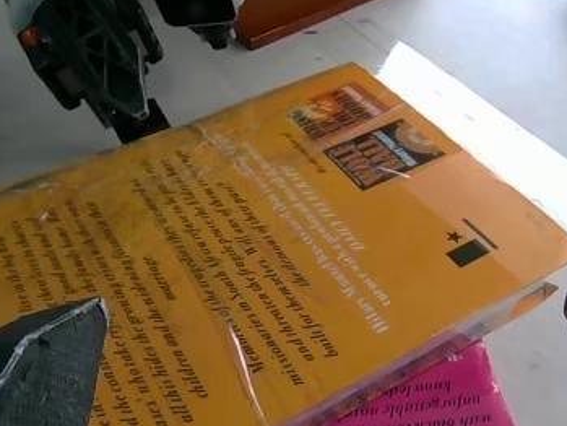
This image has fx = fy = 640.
Estimate how far from the lens the spot at [431, 397] is.
A: 4.1 inches
B: 0.9 inches
C: 8.8 inches
D: 1.9 inches
Answer:
C
The spot at [509, 282] — depth?
A: 29.4 inches
B: 54.2 inches
C: 8.7 inches
D: 16.0 inches
Answer:
C
Find the real distance, not the image one, between the spot at [299, 33] and the spot at [264, 408].
A: 12.0 inches
B: 8.5 inches
C: 4.2 inches
D: 6.0 inches
Answer:
A
What is the distance between the spot at [121, 21] and the spot at [509, 282], measured point to point?
A: 2.4 inches
B: 7.9 inches
C: 4.3 inches
D: 1.3 inches
Answer:
B
Depth to the spot at [121, 21], please.
A: 8.2 inches
B: 11.6 inches
Answer:
B
From where the camera stands, is the spot at [473, 7] or the spot at [450, 257] closer?
A: the spot at [450, 257]
B: the spot at [473, 7]
Answer:
A
Which is closer to the camera if you compare the spot at [299, 33] and the spot at [264, 408]?
A: the spot at [299, 33]
B: the spot at [264, 408]
Answer:
B
